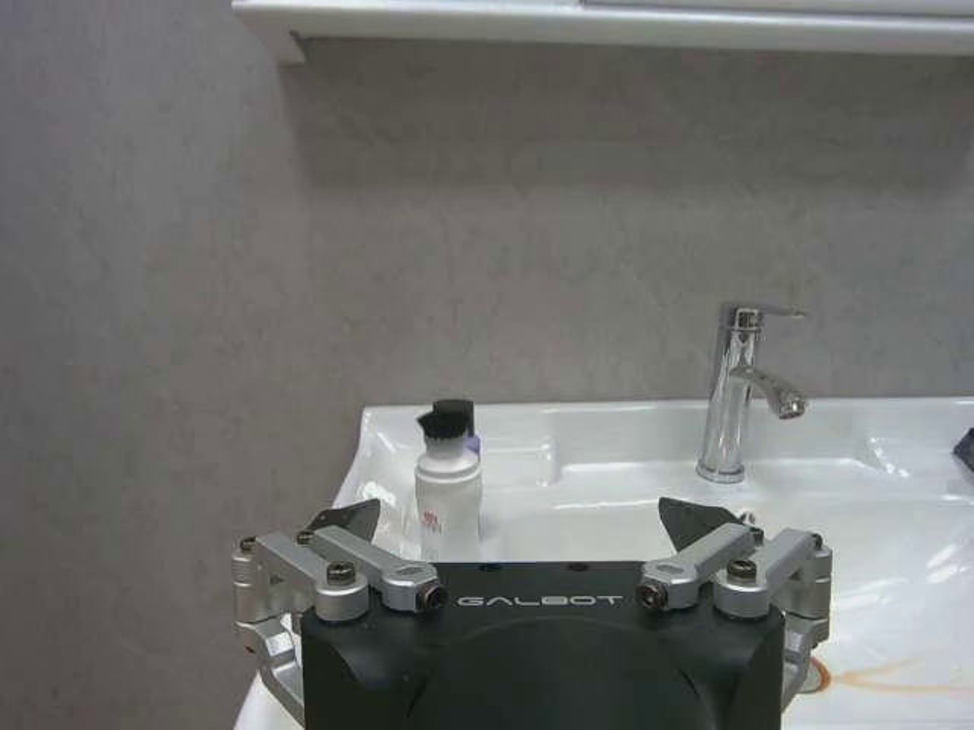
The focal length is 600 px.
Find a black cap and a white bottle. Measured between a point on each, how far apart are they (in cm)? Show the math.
Black cap: pixel (442, 426), depth ≈ 35.5 cm
White bottle: pixel (448, 470), depth ≈ 35.2 cm
Gap across the image ≈ 2.6 cm
Depth gap = 35.5 − 35.2 = 0.3 cm
Straight-line distance = √(gap across the image² + depth gap²) = √(2.6² + 0.3²) = 2.6 cm
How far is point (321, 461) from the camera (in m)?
0.704
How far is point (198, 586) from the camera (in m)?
0.725
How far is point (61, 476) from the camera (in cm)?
68.4
